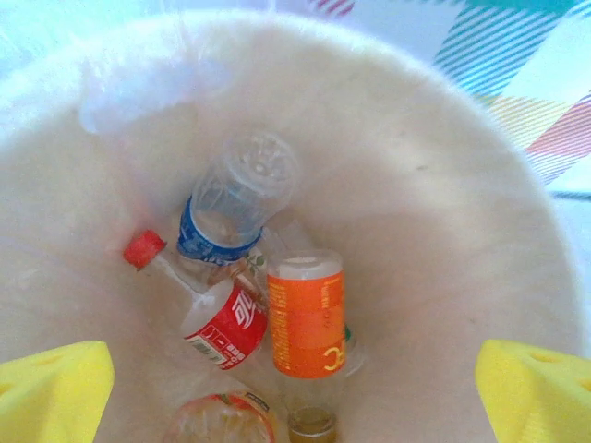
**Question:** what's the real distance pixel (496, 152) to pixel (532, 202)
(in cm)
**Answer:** 2.8 centimetres

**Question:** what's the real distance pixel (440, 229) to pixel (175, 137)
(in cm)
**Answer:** 17.3 centimetres

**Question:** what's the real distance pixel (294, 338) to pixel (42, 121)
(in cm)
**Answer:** 19.7 centimetres

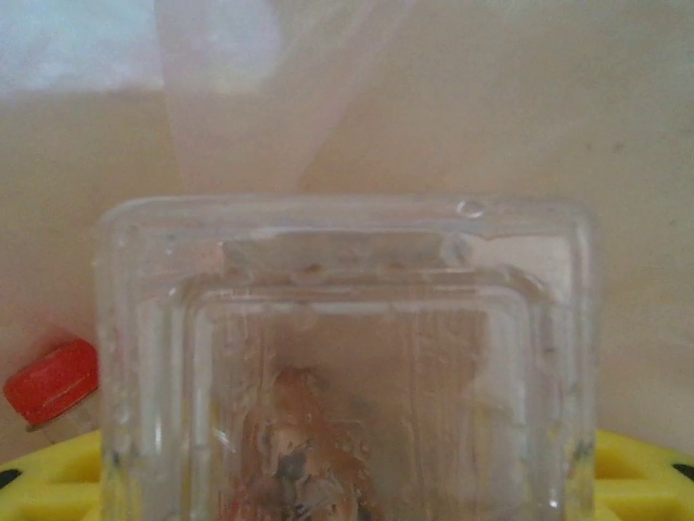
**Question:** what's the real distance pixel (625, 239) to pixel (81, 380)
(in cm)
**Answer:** 18.2 centimetres

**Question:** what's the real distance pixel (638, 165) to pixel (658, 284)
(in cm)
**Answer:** 3.3 centimetres

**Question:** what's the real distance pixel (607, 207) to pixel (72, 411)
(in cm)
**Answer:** 18.9 centimetres

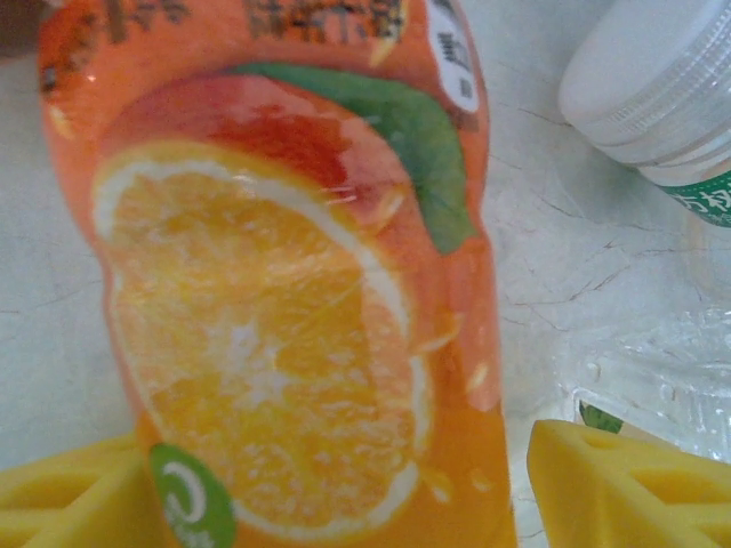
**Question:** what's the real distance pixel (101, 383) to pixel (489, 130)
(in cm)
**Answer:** 10.9 centimetres

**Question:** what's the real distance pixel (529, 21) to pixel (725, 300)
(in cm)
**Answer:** 10.3 centimetres

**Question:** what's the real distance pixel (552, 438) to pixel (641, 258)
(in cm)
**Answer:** 7.4 centimetres

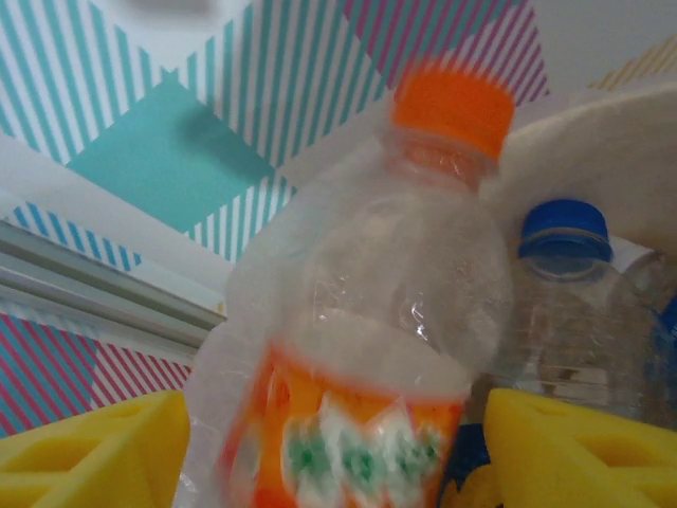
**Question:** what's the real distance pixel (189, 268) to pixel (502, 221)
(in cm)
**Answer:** 24.8 centimetres

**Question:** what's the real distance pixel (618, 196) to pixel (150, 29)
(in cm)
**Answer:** 21.4 centimetres

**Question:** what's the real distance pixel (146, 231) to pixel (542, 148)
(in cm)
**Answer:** 25.2 centimetres

